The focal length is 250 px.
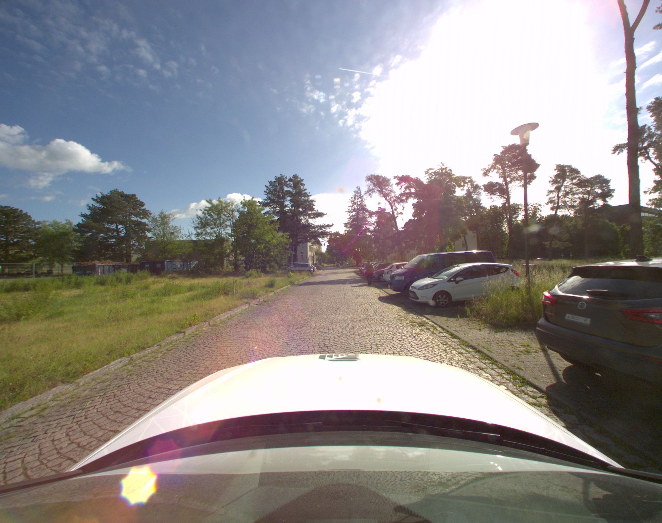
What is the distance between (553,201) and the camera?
55.3 metres

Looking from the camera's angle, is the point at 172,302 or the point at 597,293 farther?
the point at 172,302

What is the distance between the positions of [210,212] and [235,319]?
27.7 metres

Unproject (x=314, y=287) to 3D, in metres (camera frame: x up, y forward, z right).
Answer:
(-1.71, 15.85, -1.36)

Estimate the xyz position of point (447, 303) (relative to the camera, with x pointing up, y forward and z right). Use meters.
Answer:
(-1.48, 8.50, 3.84)

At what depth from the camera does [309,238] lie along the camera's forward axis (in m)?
53.6

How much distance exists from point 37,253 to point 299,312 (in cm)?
8666

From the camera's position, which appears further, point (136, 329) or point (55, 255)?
point (55, 255)

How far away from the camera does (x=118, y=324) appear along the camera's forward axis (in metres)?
6.52

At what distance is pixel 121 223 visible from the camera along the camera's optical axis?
5352 cm

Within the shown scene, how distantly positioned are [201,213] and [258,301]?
25.2 metres

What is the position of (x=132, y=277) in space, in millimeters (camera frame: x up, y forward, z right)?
(-1268, 18224, -14919)

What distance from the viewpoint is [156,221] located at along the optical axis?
60.2 m

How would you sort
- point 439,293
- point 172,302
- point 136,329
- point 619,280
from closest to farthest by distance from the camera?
point 619,280, point 136,329, point 439,293, point 172,302

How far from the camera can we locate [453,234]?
43.4 m

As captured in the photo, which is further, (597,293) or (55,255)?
(55,255)

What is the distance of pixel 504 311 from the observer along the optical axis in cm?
627

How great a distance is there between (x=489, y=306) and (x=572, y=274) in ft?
10.9

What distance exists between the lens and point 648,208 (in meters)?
76.1

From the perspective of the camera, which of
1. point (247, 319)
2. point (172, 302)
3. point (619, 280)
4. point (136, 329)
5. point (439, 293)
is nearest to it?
point (619, 280)

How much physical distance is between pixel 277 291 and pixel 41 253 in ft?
268

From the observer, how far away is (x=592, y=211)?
150ft

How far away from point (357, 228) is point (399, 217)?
85.6 feet
